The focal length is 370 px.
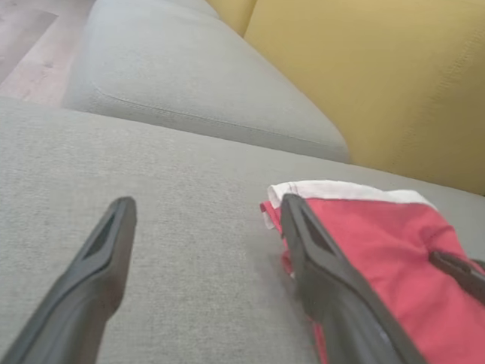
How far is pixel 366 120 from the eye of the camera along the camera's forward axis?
82.9cm

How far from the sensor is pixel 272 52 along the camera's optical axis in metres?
1.31

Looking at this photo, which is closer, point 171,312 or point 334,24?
point 171,312

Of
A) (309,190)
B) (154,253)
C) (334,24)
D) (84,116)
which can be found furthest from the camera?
(334,24)

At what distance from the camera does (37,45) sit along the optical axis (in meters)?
1.55

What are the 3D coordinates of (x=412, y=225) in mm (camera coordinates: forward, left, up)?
(307, -135, -34)

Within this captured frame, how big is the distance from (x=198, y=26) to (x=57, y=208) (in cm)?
97.7

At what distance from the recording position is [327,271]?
3.10 inches

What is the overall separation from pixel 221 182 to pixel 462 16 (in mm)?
608

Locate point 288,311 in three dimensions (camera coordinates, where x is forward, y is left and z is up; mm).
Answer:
(257, -31, -89)

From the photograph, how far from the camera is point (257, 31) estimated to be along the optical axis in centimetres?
149.0

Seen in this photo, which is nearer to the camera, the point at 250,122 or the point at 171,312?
the point at 171,312

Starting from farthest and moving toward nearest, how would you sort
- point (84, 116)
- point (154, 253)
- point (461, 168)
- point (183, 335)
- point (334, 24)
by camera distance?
point (334, 24) → point (461, 168) → point (84, 116) → point (154, 253) → point (183, 335)

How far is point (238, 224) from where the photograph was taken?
31.7cm

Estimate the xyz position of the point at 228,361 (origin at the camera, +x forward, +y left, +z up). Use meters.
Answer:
(0.212, 0.008, -0.103)

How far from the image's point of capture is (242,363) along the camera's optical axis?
0.21m

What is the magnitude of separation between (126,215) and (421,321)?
0.23 metres

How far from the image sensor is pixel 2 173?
26.8cm

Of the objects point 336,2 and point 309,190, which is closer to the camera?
point 309,190

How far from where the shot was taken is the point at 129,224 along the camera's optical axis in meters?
0.10

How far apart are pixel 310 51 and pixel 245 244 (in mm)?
919

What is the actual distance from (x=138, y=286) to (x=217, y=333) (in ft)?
0.18
